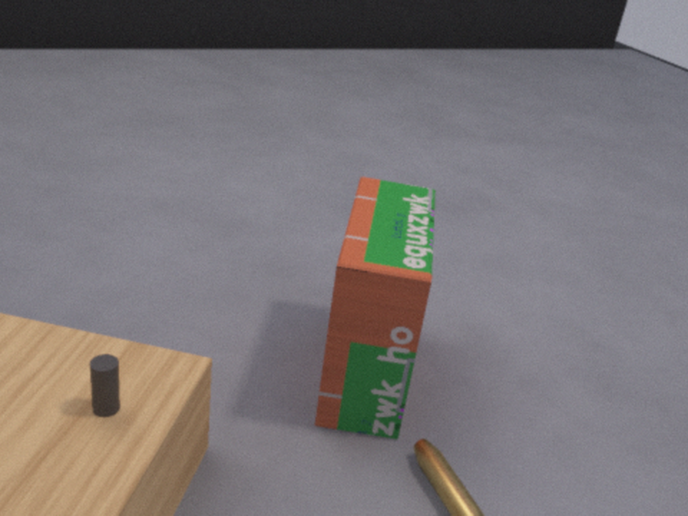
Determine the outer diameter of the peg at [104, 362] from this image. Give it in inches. 0.3
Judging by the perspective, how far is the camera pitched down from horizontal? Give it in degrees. 30
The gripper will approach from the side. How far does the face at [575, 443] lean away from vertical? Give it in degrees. 90
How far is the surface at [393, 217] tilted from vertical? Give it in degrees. 90
